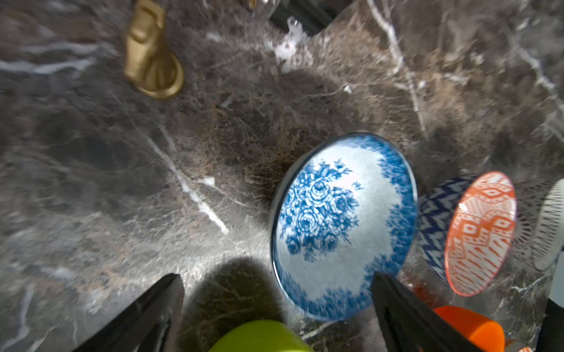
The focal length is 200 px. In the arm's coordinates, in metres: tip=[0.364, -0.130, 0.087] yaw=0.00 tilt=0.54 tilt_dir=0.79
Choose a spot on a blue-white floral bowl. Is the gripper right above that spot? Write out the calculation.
Blue-white floral bowl: pixel (343, 211)
Going straight down, the gripper lands at: (243, 229)
Gap right in the picture ≈ 0.086 m
Gap up in the picture ≈ 0.008 m
Picture right, in the arm's axes = (cos(yaw), sin(yaw)) = (cos(0.00), sin(0.00)) = (1.000, 0.000)
Picture up, in the arm's axes = (-sin(yaw), cos(yaw)) = (0.000, 1.000)
Move = gap right × picture right + gap up × picture up = 0.086 × (1.000, 0.000) + 0.008 × (0.000, 1.000) = (0.086, 0.008) m
Goal = tip + move = (0.364, -0.130) + (0.086, 0.008) = (0.450, -0.122) m
Length of the move = √(0.086² + 0.008²) = 0.086 m
Lined up (within 0.02 m)? 0.086 ≥ 0.02, so no
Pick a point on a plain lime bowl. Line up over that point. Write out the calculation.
Plain lime bowl: pixel (261, 335)
Going straight down, the gripper lands at: (243, 229)
Gap right in the picture ≈ 0.004 m
Gap up in the picture ≈ -0.062 m
Picture right, in the arm's axes = (cos(yaw), sin(yaw)) = (cos(0.00), sin(0.00)) = (1.000, 0.000)
Picture up, in the arm's axes = (-sin(yaw), cos(yaw)) = (0.000, 1.000)
Move = gap right × picture right + gap up × picture up = 0.004 × (1.000, 0.000) + (-0.062) × (0.000, 1.000) = (0.004, -0.062) m
Goal = tip + move = (0.364, -0.130) + (0.004, -0.062) = (0.368, -0.192) m
Length of the move = √(0.004² + (-0.062)²) = 0.062 m
Already lined up (within 0.02 m)? 0.062 ≥ 0.02, so no
